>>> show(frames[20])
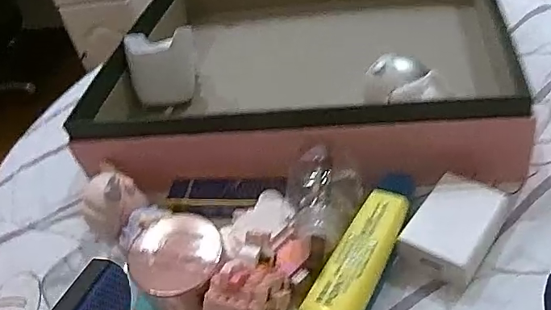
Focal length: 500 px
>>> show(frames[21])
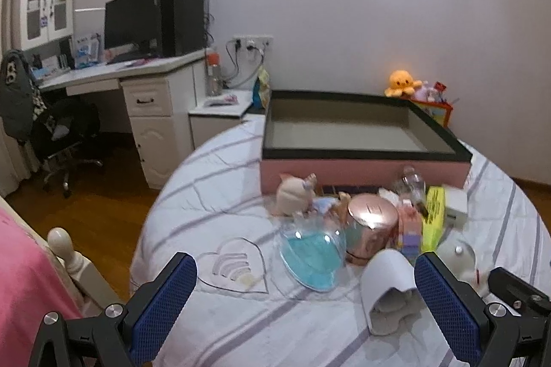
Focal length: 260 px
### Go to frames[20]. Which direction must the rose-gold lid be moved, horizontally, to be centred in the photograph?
right

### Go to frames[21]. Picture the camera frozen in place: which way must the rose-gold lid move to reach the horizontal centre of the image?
left

